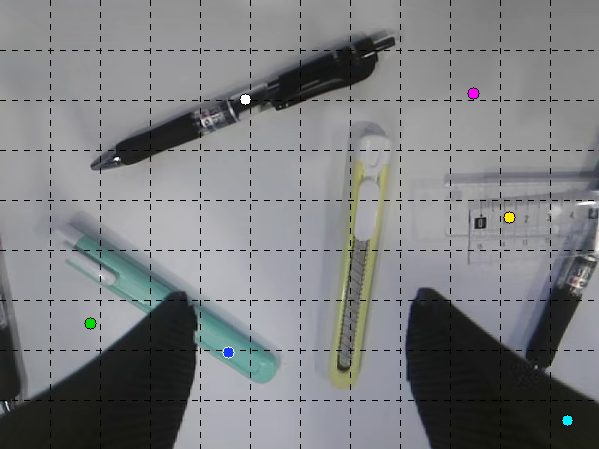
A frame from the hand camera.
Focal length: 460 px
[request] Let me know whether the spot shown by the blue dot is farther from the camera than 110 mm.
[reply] Yes
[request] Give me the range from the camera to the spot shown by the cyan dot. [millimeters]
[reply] Depth: 65 mm.
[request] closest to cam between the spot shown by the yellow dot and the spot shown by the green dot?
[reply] Looks like the spot shown by the yellow dot.
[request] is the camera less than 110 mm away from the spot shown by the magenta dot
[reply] No
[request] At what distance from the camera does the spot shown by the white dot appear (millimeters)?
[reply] Roughly 203 mm from the viewpoint.
